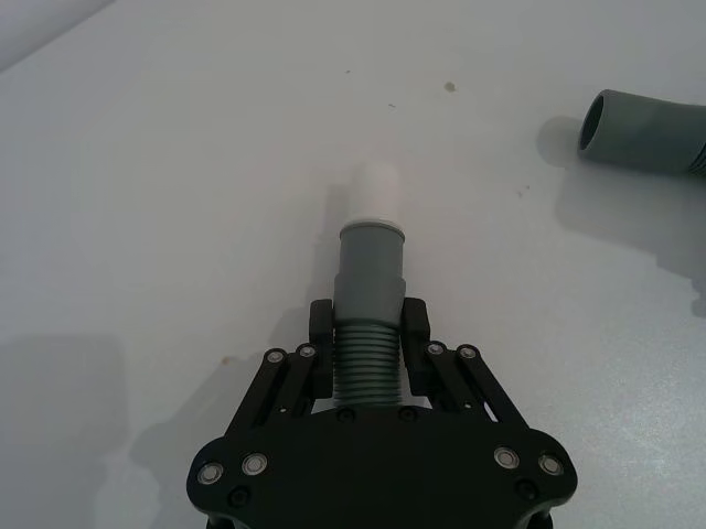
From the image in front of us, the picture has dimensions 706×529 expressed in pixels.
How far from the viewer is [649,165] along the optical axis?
0.194 metres

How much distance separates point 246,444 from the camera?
106 millimetres

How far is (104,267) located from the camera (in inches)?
7.45

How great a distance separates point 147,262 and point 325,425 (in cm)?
12.4

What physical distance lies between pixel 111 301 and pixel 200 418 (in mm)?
64

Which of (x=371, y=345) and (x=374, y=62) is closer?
(x=371, y=345)

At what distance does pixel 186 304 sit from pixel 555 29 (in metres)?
0.241

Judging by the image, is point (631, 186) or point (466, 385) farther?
point (631, 186)

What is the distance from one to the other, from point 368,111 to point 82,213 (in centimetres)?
14.5

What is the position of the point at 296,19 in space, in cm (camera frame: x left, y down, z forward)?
(3.1, -13.9, 24.2)

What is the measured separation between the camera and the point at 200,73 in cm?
22.8

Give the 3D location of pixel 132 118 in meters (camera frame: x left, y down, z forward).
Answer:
(0.111, -0.075, 0.217)

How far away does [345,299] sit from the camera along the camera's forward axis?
159mm

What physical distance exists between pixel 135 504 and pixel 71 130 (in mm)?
175

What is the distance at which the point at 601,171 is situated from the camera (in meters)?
0.205

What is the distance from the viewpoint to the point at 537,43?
9.17 inches

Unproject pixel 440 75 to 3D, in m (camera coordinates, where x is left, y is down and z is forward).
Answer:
(-0.046, -0.099, 0.224)

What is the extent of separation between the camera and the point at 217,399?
6.76 inches

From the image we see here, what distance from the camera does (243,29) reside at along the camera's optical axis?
0.239m

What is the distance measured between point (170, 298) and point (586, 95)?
0.226 m
